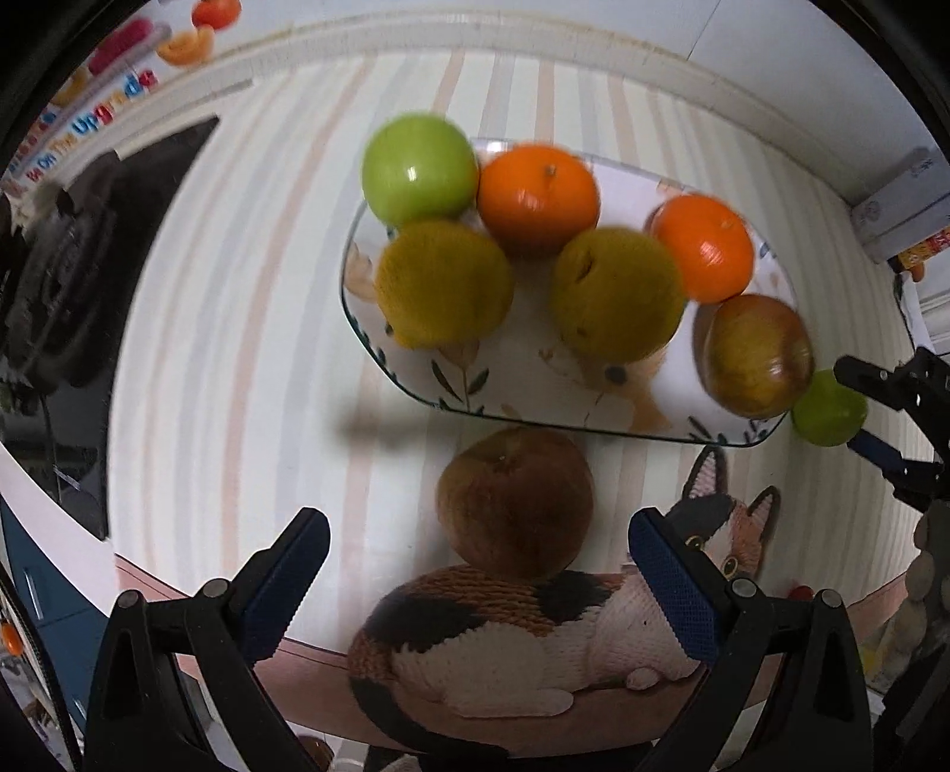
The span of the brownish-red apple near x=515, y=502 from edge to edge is 6.2 cm.
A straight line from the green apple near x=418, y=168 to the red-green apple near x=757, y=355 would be 17.1 cm long.
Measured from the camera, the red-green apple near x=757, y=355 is 12.8 cm away.
